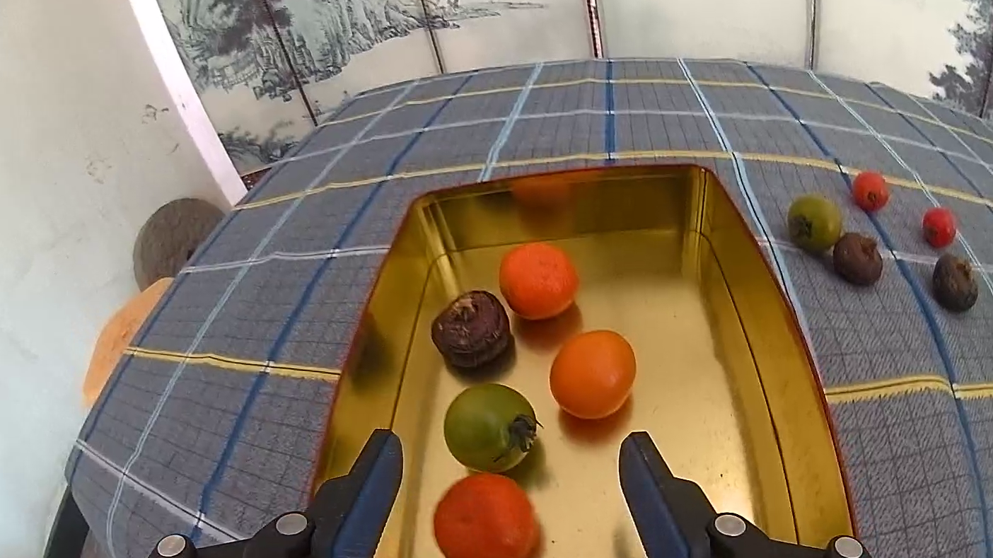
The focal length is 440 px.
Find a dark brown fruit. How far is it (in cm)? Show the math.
Location: (472, 329)
Edges: (441, 355), (505, 311)
Apparent size = sqrt((505 - 441)**2 + (355 - 311)**2) = 78 px
Actual size ~ 3.8 cm
Distance from the camera = focal length * actual size / apparent size = 440 * 3.8 / 78 = 21.4 cm
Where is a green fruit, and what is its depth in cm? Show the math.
Location: (489, 427)
Edges: (448, 407), (531, 449)
Apparent size = sqrt((531 - 448)**2 + (449 - 407)**2) = 93 px
Actual size ~ 3.5 cm
Distance from the camera = focal length * actual size / apparent size = 440 * 3.5 / 93 = 16.6 cm
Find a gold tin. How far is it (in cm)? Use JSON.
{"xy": [747, 432], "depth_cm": 16.5}
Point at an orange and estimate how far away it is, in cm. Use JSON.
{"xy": [486, 524], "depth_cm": 13.4}
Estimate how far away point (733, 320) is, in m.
0.20
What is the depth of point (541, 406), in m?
0.20
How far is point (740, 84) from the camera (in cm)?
42.4
